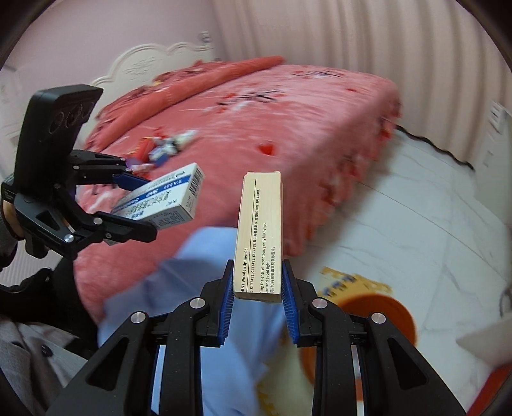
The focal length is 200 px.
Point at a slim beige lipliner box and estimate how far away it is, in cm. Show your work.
Pixel: (259, 236)
Edge pixels: (237, 236), (282, 237)
Size in the image = √((282 - 237)² + (237 - 236)²) = 45 px
Actual size ≈ 2.7 cm
Distance from the camera = focal length · actual size / size in the image = 200 · 2.7 / 45 = 12.0 cm
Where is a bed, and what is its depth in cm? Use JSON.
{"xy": [288, 127], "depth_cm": 45.5}
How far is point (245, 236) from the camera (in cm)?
11.8
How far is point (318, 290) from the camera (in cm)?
67.9
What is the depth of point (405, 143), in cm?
117.7
